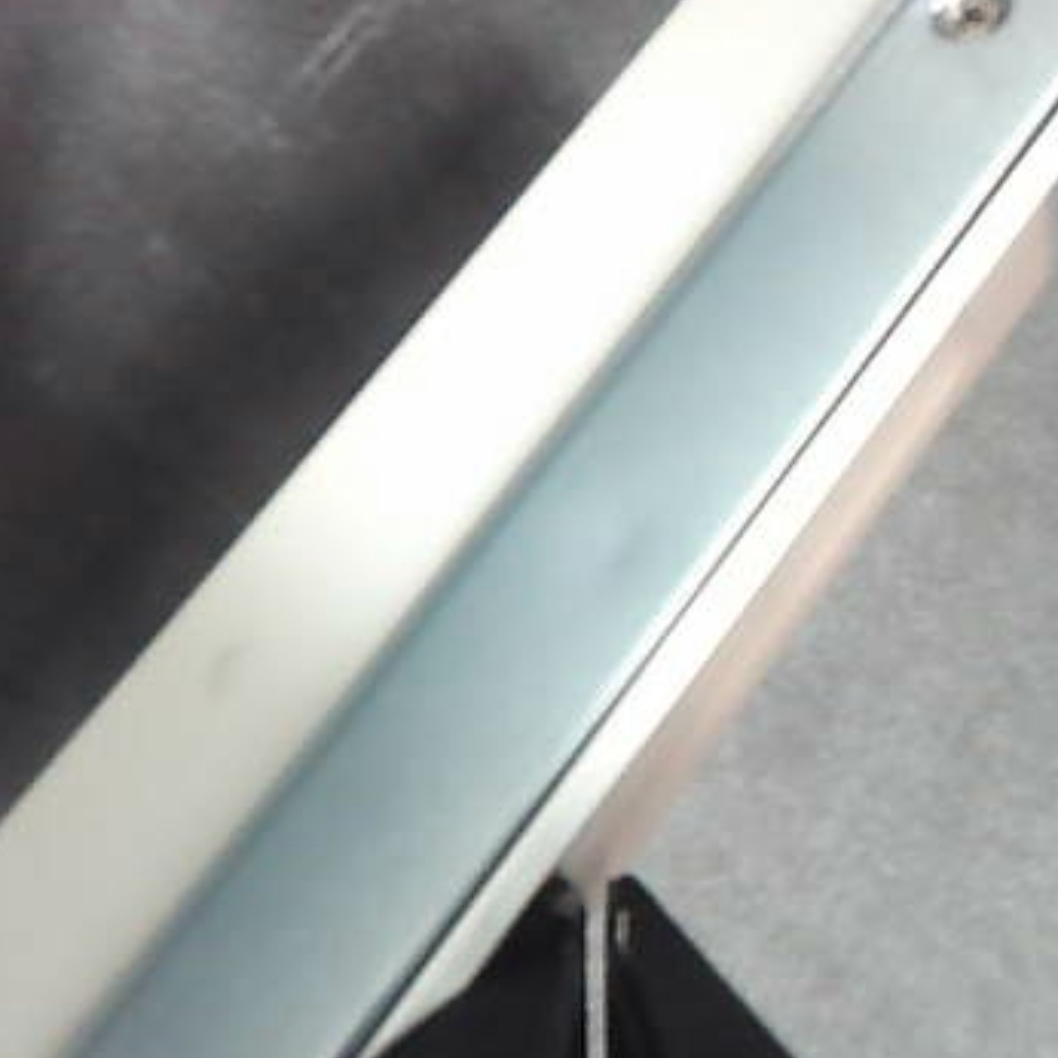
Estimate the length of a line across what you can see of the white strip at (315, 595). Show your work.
Real size ≈ 1.3 cm
Edge pixels: (242, 537), (380, 648)
Size in pixels = √((380 − 242)² + (648 − 537)²) = 177 px
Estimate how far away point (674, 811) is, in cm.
22.2
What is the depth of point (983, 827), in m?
0.23
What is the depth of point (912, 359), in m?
0.11
